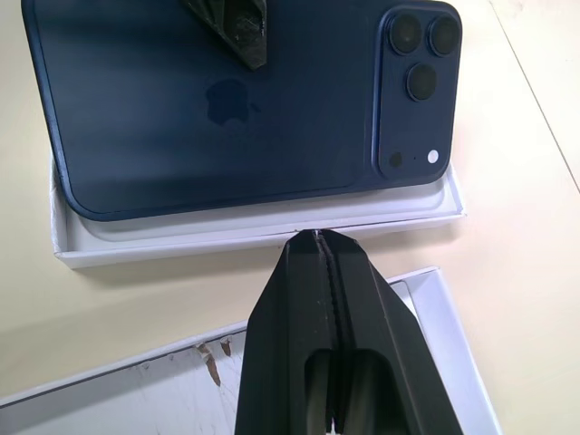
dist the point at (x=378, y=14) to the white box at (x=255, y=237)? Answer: 10.0 cm
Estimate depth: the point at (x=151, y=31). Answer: 11.3 cm
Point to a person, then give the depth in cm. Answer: There isn't a person in this view.
